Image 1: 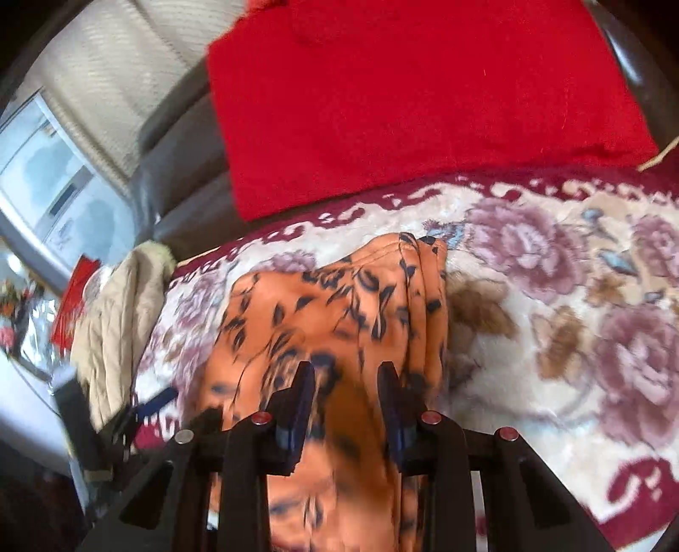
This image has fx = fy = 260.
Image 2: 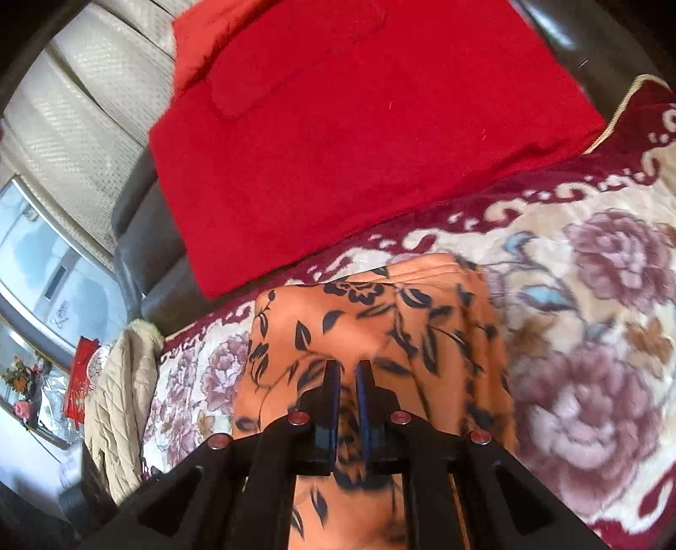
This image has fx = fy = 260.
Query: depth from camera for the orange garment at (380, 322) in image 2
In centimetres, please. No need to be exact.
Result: 17 centimetres
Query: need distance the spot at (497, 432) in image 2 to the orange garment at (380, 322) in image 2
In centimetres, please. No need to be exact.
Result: 11 centimetres
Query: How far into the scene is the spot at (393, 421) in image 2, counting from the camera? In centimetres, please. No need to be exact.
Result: 8 centimetres
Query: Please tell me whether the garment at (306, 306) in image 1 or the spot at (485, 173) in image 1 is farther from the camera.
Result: the spot at (485, 173) in image 1
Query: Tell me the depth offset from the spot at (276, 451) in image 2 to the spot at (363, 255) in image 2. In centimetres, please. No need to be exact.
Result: 25 centimetres
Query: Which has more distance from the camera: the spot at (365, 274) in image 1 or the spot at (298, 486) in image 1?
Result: the spot at (365, 274) in image 1
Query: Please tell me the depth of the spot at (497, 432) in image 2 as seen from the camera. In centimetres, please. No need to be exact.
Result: 12 centimetres
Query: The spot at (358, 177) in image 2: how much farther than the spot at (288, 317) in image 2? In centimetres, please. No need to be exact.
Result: 14 centimetres
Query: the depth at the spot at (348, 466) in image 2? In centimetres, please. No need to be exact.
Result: 12 centimetres
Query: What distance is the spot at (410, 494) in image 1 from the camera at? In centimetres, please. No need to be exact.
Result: 10 centimetres
